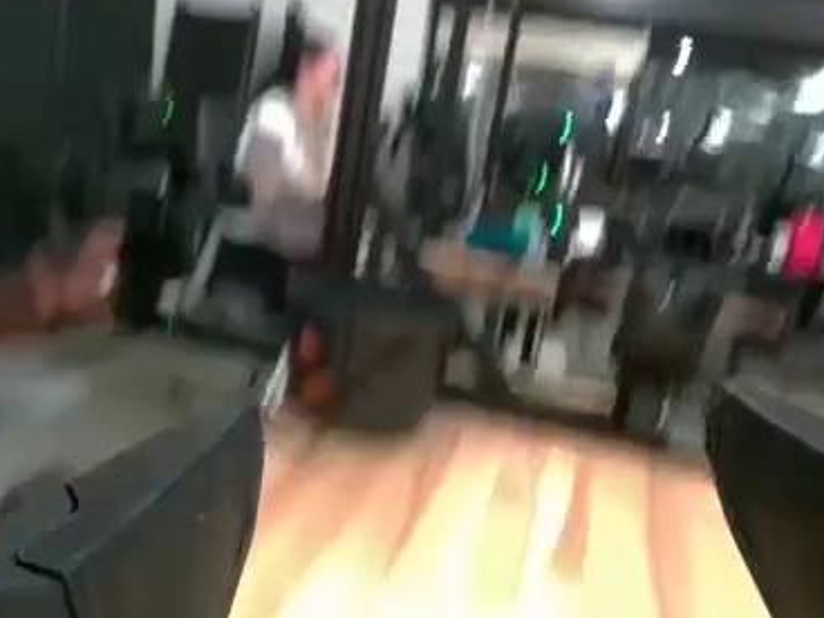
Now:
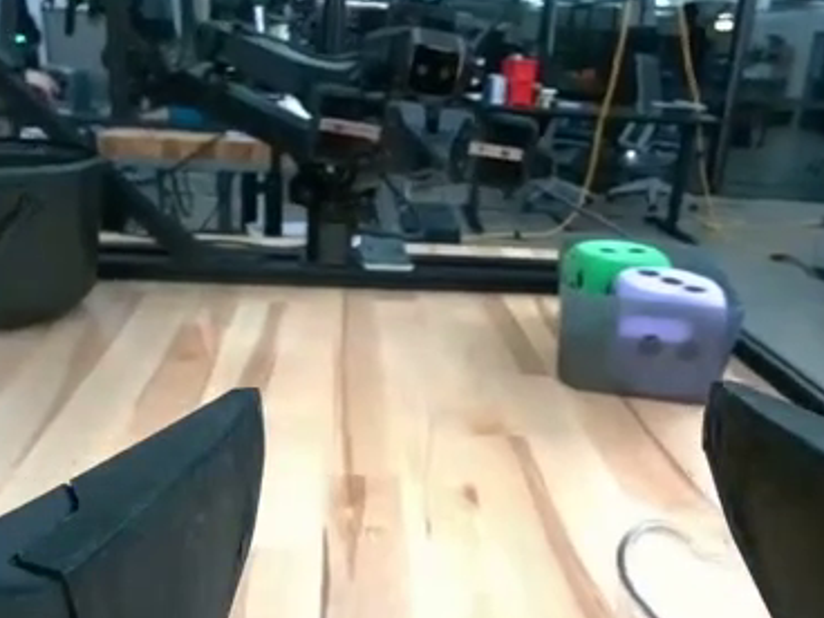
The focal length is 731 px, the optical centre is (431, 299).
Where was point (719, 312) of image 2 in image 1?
out of view
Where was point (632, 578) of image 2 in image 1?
out of view
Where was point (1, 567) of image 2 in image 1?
on the gripper
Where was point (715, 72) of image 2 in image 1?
out of view
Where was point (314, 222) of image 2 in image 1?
[627, 386]
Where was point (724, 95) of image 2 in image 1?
out of view
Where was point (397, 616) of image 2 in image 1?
out of view
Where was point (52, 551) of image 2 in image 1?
on the gripper
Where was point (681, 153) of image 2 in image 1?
out of view
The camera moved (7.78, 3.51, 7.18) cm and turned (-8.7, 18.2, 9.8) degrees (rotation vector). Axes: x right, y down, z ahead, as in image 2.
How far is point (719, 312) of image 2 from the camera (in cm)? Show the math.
In image 1: out of view, so can't triangulate
Estimated depth ≈ 53.5 cm
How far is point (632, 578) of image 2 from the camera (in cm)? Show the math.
In image 1: out of view, so can't triangulate
Estimated depth ≈ 37.2 cm
